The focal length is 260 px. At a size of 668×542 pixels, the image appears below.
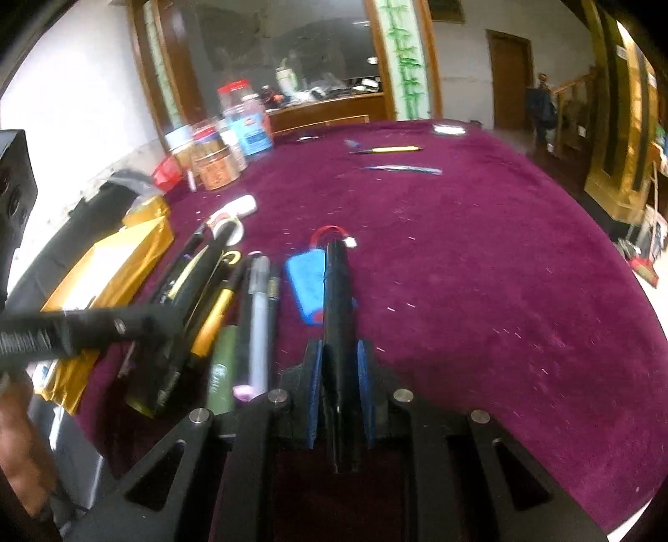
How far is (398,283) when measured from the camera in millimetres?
197

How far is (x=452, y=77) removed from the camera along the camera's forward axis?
2962mm

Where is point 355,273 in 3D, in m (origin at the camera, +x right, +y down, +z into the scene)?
(0.017, -0.007, 0.215)

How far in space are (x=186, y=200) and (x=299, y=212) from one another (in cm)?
35.2

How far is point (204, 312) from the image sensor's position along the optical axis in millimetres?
200

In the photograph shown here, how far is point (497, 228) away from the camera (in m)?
0.223

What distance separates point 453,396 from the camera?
122 mm

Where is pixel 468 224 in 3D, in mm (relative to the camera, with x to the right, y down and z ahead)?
(140, -60, 238)

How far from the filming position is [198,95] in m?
1.227

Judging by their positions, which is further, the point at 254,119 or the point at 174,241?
the point at 254,119

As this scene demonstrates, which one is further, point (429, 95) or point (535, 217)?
point (429, 95)

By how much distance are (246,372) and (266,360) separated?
0.60 inches

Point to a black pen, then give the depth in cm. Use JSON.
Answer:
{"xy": [337, 300], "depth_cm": 14.5}

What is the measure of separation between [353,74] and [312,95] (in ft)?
0.927

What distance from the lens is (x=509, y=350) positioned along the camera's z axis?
13.2cm

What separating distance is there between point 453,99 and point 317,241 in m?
4.774

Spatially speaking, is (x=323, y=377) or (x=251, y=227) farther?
(x=251, y=227)

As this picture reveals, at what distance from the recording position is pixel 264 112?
557 mm
